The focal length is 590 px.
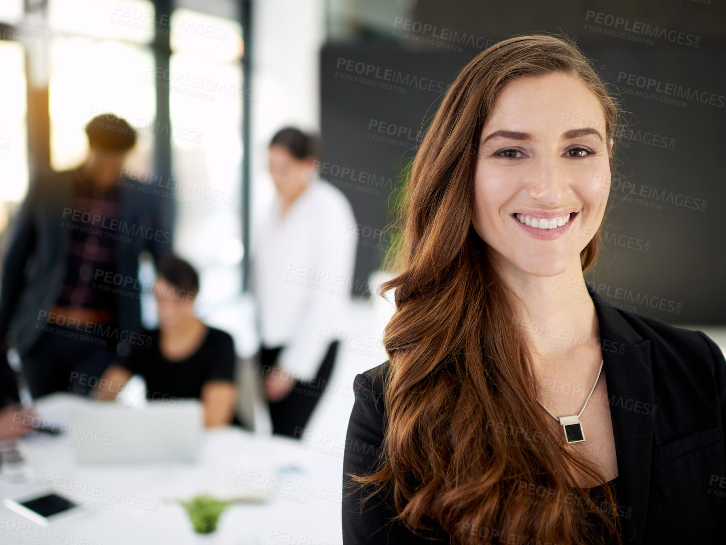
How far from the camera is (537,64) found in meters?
1.31

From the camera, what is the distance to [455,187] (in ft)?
4.38

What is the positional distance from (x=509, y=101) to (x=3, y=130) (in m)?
4.79

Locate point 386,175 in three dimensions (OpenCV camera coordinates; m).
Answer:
(0.28, -1.13, 6.89)

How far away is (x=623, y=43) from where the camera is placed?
5.68 meters

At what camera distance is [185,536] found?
201 centimetres

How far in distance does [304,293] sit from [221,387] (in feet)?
2.43

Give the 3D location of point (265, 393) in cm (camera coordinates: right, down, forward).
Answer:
(-58, 72, 353)

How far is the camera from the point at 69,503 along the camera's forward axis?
2.19 metres

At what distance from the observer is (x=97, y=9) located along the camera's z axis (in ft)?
18.2

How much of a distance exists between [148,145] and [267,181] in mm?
1481

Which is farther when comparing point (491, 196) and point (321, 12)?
point (321, 12)

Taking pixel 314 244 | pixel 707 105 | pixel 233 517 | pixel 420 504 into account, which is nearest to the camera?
pixel 420 504

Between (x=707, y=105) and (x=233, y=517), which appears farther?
(x=707, y=105)

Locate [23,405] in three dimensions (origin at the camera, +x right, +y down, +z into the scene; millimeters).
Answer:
(-1732, 679, 3043)

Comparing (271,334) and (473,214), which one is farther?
(271,334)

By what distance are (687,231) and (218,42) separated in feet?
18.1

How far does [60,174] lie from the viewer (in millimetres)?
3830

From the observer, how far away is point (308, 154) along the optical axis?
3.75 meters

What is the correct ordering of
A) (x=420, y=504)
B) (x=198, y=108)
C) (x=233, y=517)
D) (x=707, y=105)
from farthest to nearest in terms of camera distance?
1. (x=198, y=108)
2. (x=707, y=105)
3. (x=233, y=517)
4. (x=420, y=504)

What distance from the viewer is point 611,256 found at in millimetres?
6082

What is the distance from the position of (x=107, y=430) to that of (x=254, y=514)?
0.74m

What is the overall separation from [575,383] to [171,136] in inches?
240
